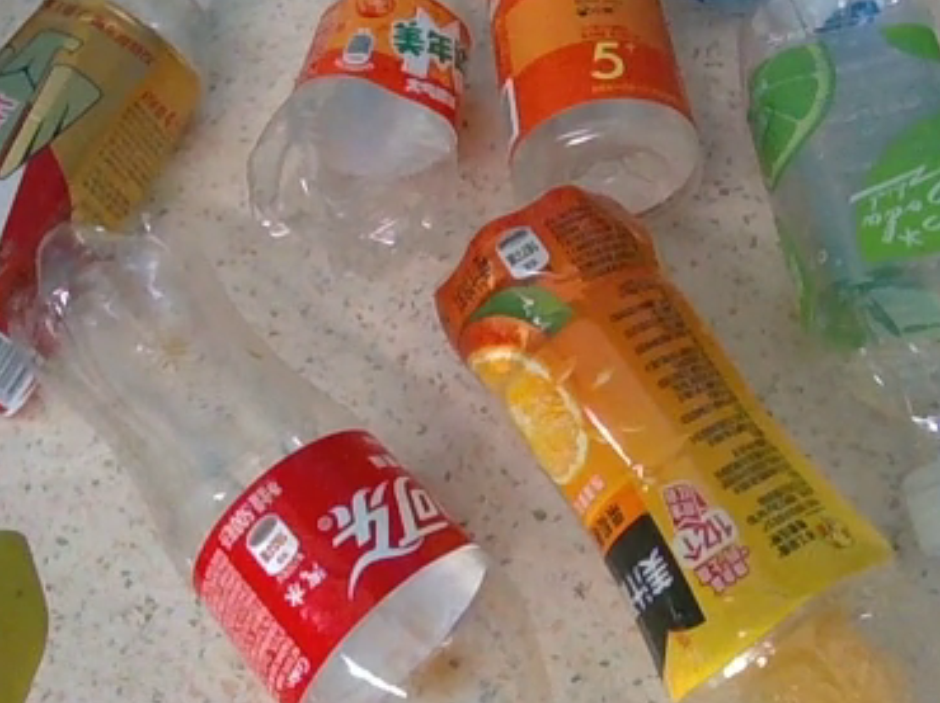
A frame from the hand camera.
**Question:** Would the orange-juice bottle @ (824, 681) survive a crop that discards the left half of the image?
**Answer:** Yes

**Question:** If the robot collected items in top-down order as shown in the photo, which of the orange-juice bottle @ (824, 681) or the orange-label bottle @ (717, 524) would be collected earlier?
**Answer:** The orange-label bottle

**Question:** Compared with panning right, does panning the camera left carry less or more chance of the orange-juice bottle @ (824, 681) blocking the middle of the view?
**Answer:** Less

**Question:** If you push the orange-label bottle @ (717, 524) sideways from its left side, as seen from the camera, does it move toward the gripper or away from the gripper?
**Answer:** Away from the gripper

